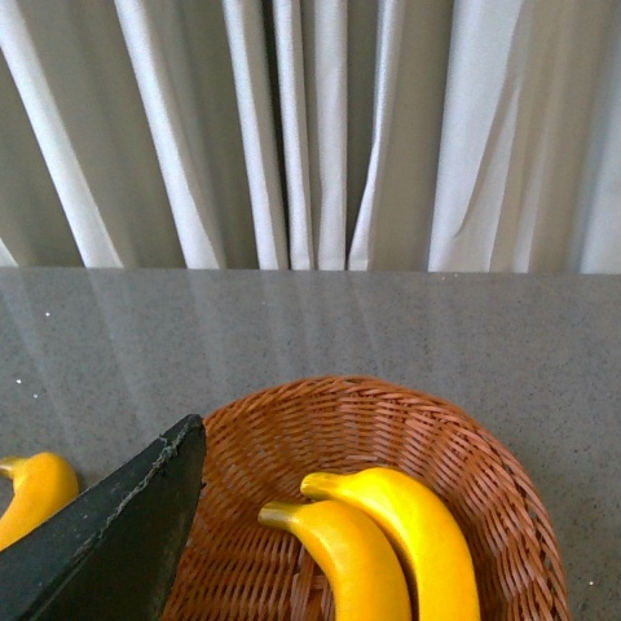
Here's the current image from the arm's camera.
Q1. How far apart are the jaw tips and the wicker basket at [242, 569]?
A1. 257 millimetres

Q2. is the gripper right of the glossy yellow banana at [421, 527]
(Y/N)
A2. N

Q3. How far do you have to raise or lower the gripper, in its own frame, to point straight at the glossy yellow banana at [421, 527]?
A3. 172 millimetres down

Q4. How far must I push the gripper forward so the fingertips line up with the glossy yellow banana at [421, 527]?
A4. 111 millimetres

